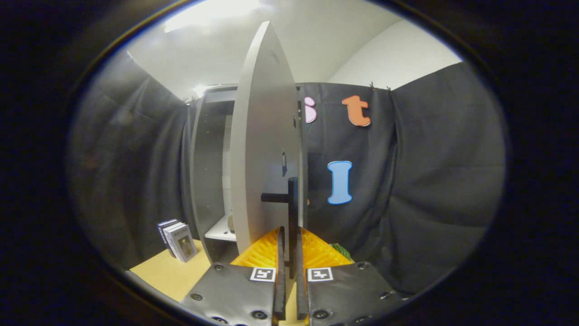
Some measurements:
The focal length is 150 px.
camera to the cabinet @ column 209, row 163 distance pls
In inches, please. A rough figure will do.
Approx. 21 inches.
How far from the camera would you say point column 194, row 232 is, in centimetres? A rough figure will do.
Approx. 78 centimetres.
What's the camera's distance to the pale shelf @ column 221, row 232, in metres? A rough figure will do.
Approx. 0.46 metres.
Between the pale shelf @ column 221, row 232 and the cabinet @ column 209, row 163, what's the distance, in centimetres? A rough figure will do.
Approx. 31 centimetres.
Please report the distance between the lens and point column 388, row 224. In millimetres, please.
Approx. 795 millimetres.
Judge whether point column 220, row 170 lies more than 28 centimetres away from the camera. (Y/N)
Y.
